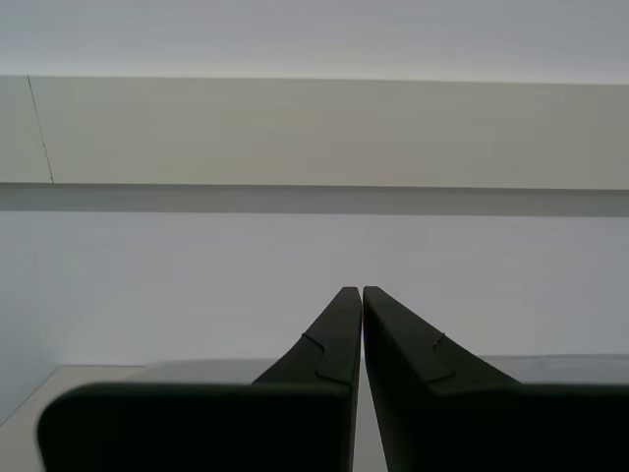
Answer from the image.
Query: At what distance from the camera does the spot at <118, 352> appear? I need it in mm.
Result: 610 mm.
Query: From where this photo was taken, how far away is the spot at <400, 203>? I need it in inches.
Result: 20.9 in.
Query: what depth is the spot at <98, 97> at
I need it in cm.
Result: 43.6 cm.
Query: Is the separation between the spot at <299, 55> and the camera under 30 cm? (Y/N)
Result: N.
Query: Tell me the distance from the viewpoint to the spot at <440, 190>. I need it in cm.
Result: 52.2 cm.
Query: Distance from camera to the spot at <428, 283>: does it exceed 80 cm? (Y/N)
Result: N.
